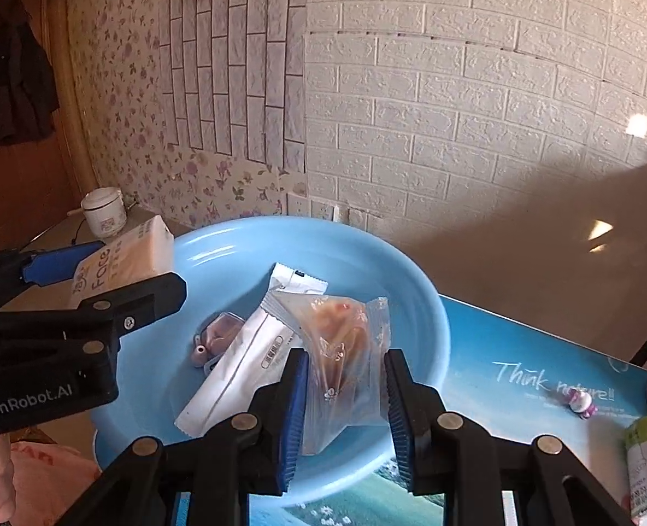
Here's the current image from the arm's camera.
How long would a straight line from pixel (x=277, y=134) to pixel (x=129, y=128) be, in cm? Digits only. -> 88.0
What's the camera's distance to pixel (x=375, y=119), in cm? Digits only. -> 73.5
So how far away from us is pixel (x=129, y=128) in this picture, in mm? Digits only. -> 1258
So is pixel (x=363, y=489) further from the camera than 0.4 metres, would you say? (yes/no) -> no
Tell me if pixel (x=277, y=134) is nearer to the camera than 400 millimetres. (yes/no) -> no
